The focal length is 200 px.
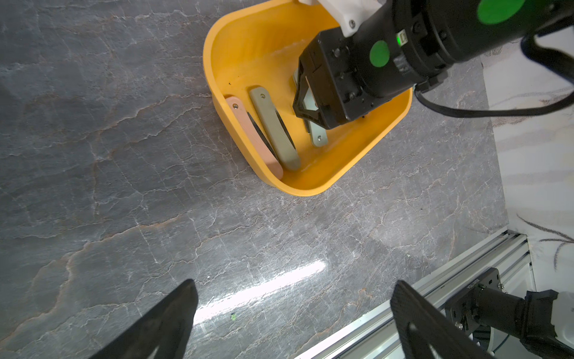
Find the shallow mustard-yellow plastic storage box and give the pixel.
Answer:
(310, 187)

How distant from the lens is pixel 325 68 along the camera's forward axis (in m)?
0.153

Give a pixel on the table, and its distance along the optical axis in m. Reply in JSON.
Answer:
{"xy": [263, 280], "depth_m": 0.228}

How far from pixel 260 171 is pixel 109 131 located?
139mm

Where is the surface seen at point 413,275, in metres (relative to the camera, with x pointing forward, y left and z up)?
(0.342, -0.210, -0.156)

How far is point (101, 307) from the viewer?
0.544 feet

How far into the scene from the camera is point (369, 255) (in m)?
0.301

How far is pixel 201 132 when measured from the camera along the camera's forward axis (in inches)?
8.28

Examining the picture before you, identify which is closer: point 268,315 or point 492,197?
point 268,315

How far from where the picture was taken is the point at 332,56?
6.03 inches

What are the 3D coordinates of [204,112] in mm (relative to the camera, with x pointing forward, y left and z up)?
(213, 92, 65)

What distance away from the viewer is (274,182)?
17.0cm

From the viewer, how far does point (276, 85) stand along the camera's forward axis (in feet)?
0.821

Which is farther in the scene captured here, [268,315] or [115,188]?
[268,315]

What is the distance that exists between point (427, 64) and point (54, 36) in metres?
0.288

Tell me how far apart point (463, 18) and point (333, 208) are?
213 millimetres

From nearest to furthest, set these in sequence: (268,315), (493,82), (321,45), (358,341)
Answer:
1. (321,45)
2. (268,315)
3. (358,341)
4. (493,82)

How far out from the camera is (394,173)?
339 millimetres

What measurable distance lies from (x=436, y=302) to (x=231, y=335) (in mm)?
363
